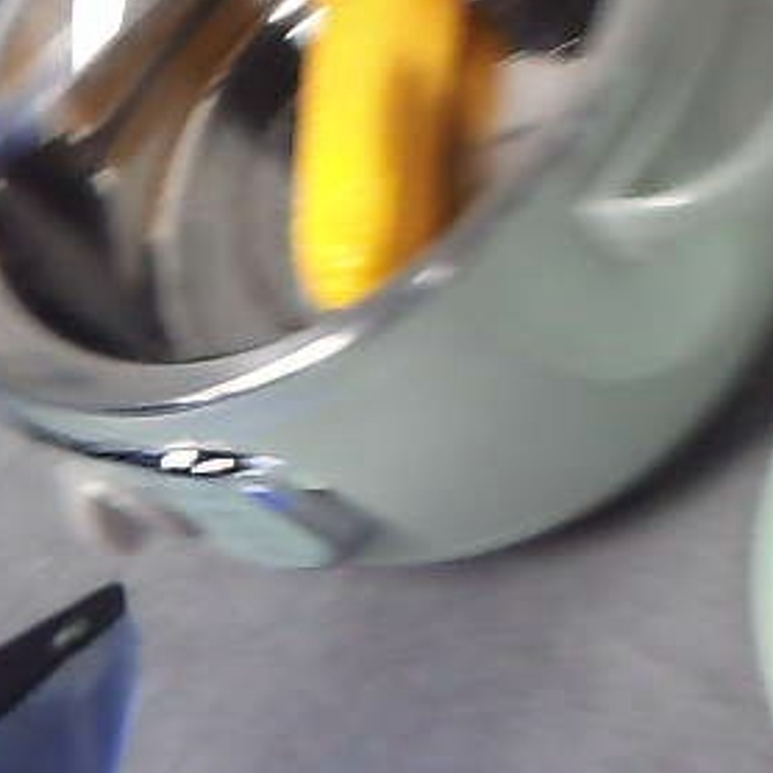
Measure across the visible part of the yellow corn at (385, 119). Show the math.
Real size ≈ 5.1 cm
Opposite edges: (298, 110), (461, 128)
Size in pixels = √((461 − 298)² + (128 − 110)²) = 164 px
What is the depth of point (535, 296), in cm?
26.4
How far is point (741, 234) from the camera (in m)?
0.294
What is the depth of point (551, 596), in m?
0.367
